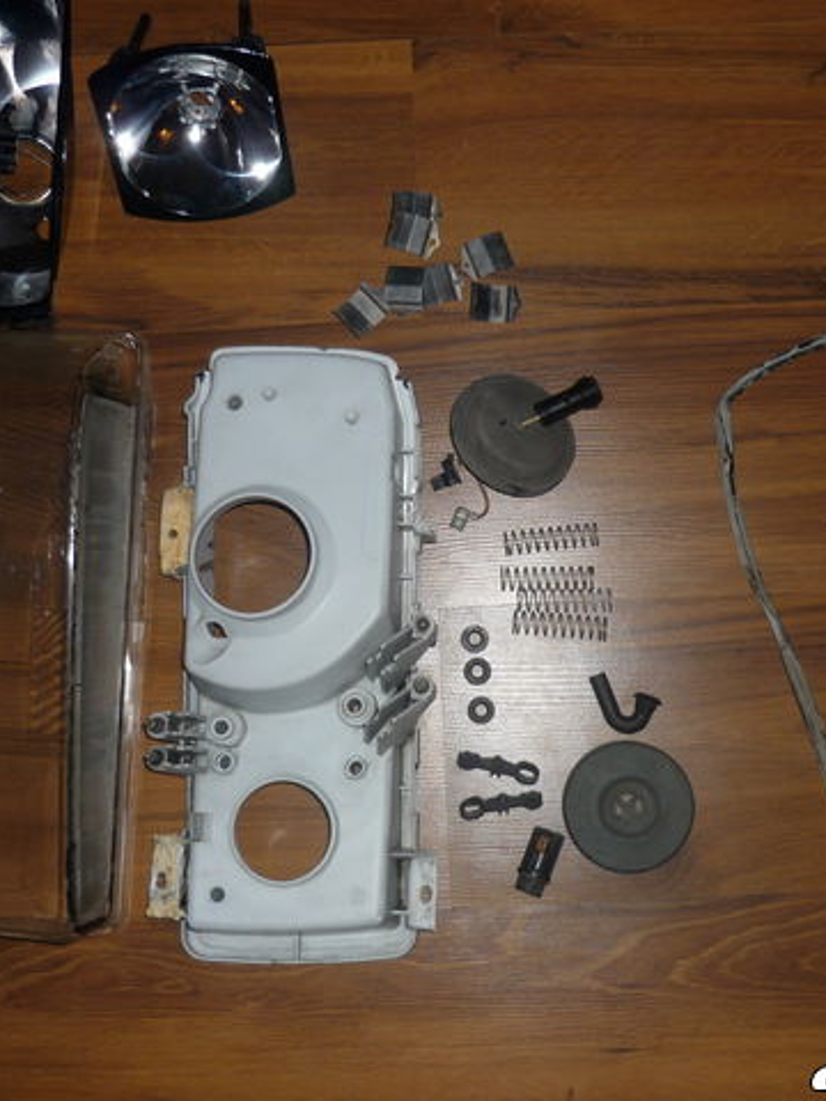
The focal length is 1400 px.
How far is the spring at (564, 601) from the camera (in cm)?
91.8
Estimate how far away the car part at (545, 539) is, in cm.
94.7
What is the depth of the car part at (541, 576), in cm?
91.9
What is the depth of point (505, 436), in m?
0.905
